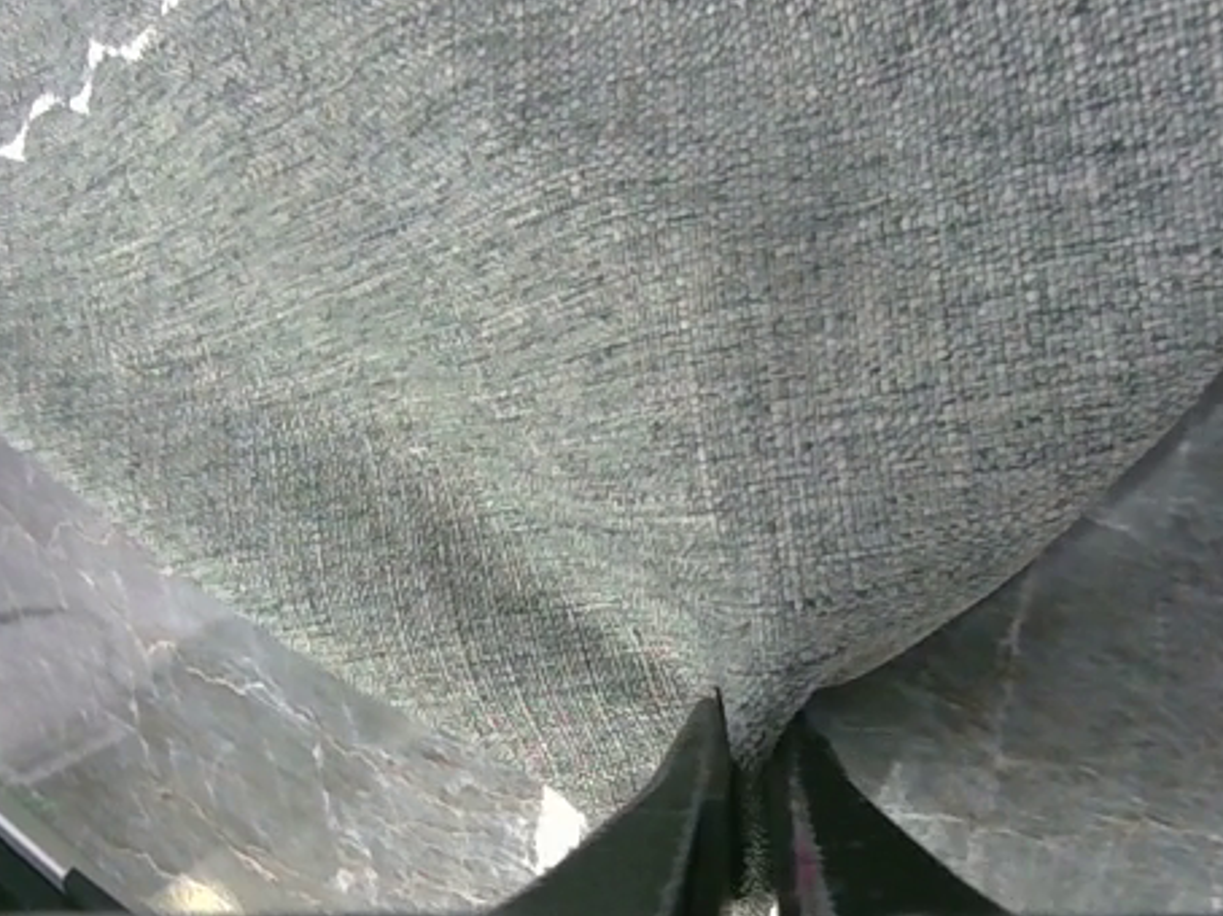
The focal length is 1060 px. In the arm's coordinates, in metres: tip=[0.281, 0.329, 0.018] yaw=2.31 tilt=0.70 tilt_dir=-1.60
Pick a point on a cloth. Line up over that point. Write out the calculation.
Cloth: at (720, 305)
Going straight down, the gripper lands at: (757, 723)
Gap right in the image ≈ -0.002 m
Gap up in the image ≈ 0.059 m
Image right, in the arm's axes = (cos(yaw), sin(yaw)) = (cos(2.31), sin(2.31)) = (-0.674, 0.739)
Image up, in the arm's axes = (-sin(yaw), cos(yaw)) = (-0.739, -0.674)
Move = gap right × image right + gap up × image up = -0.002 × (-0.674, 0.739) + 0.059 × (-0.739, -0.674) = (-0.042, -0.041) m
New position = tip + move = (0.281, 0.329) + (-0.042, -0.041) = (0.239, 0.288) m
Distance to move = √((-0.042)² + (-0.041)²) = 0.059 m
Lined up to begin with (within 0.02 m)? 0.059 ≥ 0.02, so no
